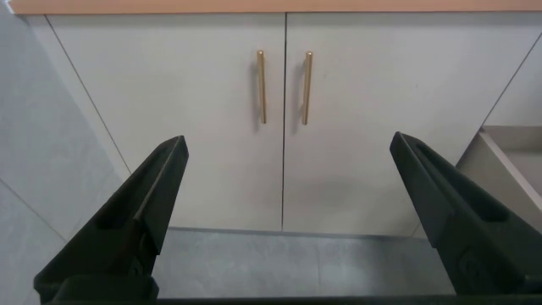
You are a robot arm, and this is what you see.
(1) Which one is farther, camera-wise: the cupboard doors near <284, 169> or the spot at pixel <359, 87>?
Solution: The cupboard doors near <284, 169>
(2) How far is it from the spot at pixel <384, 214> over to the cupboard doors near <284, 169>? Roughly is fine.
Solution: 331 mm
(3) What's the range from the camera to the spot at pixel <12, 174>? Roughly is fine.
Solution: 443 mm
